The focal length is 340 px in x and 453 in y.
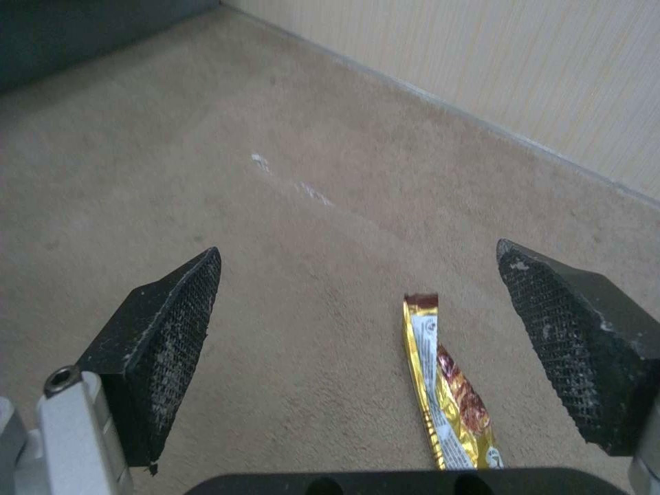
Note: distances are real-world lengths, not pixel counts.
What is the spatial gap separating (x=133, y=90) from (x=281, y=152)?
281 millimetres

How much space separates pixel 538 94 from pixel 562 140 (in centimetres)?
9.4

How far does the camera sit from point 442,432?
1.101ft

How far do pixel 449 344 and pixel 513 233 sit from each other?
24.4 centimetres

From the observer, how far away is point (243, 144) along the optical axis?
0.559 meters

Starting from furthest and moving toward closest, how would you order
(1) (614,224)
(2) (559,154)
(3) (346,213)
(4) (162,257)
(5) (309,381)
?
(2) (559,154), (1) (614,224), (3) (346,213), (4) (162,257), (5) (309,381)

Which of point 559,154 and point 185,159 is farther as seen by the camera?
point 559,154

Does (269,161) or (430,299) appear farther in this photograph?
(269,161)

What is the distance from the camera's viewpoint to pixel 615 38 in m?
0.603

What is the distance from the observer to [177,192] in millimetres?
472

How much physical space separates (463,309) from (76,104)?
0.642 m

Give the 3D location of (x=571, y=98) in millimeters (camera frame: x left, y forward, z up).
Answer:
(-488, 673, 230)

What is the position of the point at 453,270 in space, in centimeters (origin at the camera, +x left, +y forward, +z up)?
(-17.4, 47.6, -2.2)

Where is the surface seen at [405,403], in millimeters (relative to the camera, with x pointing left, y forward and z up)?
(-78, 354, -122)

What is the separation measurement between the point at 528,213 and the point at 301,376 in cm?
47.1

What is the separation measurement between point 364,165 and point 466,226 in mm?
186

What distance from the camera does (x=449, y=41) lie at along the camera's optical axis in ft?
2.370

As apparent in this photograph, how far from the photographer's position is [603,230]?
0.599m

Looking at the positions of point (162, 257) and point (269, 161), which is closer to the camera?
point (162, 257)

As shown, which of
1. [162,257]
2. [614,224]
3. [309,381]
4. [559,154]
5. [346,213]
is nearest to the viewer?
[309,381]

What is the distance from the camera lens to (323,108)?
26.29 inches

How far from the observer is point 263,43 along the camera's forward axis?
78.6 centimetres

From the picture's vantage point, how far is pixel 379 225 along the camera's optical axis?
505 mm
